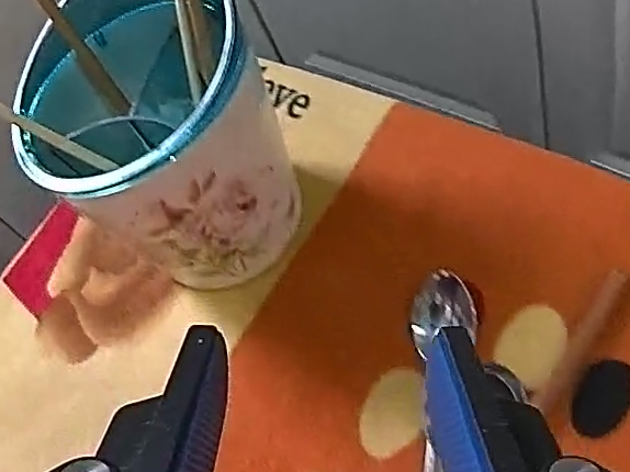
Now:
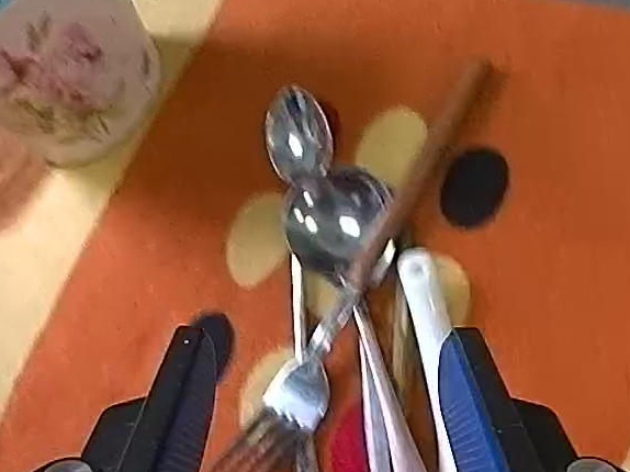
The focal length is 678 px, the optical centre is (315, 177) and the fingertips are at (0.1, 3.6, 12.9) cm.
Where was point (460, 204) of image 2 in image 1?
[588, 414]
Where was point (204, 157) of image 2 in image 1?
[344, 317]
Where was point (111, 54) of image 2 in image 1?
[263, 201]
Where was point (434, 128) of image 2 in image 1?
[575, 335]
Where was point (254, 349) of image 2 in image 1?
out of view
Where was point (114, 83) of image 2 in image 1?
[262, 228]
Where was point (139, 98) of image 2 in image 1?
[281, 238]
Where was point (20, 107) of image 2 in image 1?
[166, 245]
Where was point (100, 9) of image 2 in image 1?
[259, 157]
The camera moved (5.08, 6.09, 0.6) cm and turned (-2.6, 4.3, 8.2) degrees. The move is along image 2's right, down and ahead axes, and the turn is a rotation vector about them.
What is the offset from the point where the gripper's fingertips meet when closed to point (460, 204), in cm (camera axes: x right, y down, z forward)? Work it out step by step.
Same point in image 1: (588, 414)
Lens distortion: too large to triangulate
Estimated depth ≈ 26.4 cm
Right of the camera = (x - centre x) · depth / focal length = (460 - 315) · 26.4 / 678 = 5.6 cm
Down from the camera = (y - centre y) · depth / focal length = (204 - 177) · 26.4 / 678 = 1.1 cm
From the fingertips = (right, down, depth) - fingertips = (5.6, 1.1, 26.4) - (0.1, 3.6, 12.9) = (5.5, -2.5, 13.5) cm
Between the fingers? no
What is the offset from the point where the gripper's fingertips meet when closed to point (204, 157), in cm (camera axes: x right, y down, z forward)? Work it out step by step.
Same point in image 1: (344, 317)
Lens distortion: small
Corrected for the turn = (344, 317) rotated by (2.6, -4.3, -8.2) degrees = (311, 283)
Parallax in y = 283 - 157 = 126 px
Pixels from centre = 283 - 177 = 106 px
Depth = (focal length · move down - pixels from centre · move ahead) / parallax = (678 · 6.09 - 106 · 0.6) / 126 = (4129.02 - 63.6) / 126 = 4065.42 / 126 = 32.3 cm
Right of the camera = (x - centre x) · depth / focal length = (204 - 315) · 32.3 / 678 = -5.3 cm
Down from the camera = (y - centre y) · depth / focal length = (157 - 177) · 32.3 / 678 = -1.0 cm
From the fingertips = (right, down, depth) - fingertips = (-5.3, -1.0, 32.3) - (0.1, 3.6, 12.9) = (-5.4, -4.6, 19.4) cm
Between the fingers? no
